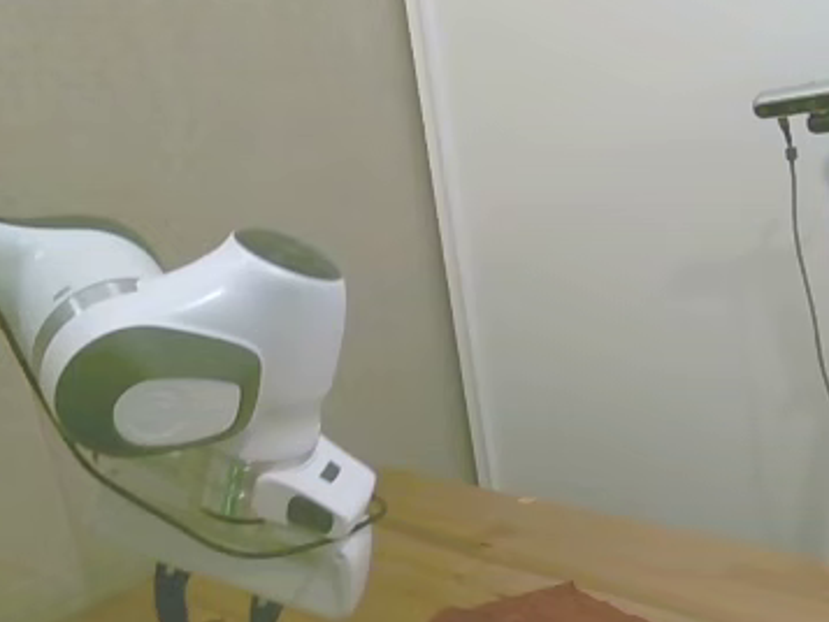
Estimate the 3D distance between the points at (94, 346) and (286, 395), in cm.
11.9
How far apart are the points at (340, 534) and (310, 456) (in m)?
0.06
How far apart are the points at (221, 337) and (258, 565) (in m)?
0.20
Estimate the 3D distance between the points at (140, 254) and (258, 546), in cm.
21.3
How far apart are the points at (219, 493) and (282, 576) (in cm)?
8.8
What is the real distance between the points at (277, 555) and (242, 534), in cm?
2.8
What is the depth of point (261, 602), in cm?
66.5
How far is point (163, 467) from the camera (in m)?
0.63
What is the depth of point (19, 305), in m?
0.55
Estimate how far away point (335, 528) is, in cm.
60.6
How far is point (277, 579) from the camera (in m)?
0.65
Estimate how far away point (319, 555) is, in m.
0.64
